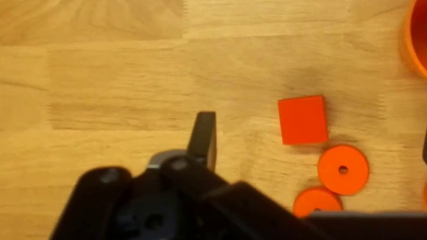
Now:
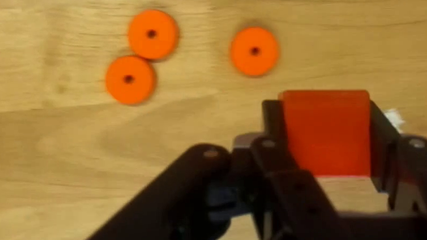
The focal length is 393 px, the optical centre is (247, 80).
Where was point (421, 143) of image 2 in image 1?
on the gripper
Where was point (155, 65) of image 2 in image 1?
[343, 199]
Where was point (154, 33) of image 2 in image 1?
[345, 169]
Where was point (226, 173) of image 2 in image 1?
on the gripper
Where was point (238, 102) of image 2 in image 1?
out of view
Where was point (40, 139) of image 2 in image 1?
out of view
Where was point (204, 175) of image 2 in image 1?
on the gripper
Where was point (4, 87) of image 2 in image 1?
hidden
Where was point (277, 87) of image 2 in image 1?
out of view
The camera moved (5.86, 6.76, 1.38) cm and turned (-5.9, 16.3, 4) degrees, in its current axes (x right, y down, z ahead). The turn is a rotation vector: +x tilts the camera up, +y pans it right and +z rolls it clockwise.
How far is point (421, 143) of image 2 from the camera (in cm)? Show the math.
Same point in image 1: it moves with the camera, so can't triangulate
Estimated depth ≈ 12.6 cm
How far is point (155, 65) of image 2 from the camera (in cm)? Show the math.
Same point in image 1: (343, 199)
Lens distortion: small
With the camera's turn undone = (343, 199) rotated by (5.9, -16.3, -4) degrees = (235, 150)
Parallax in y = 150 - 65 = 85 px
Pixels from centre = 150 - 80 = 70 px
Depth = (focal length × move down - pixels from centre × move ahead) / parallax = (393 × 6.76 - 70 × 1.38) / 85 = (2656.68 - 96.6) / 85 = 2560.08 / 85 = 30.1 cm
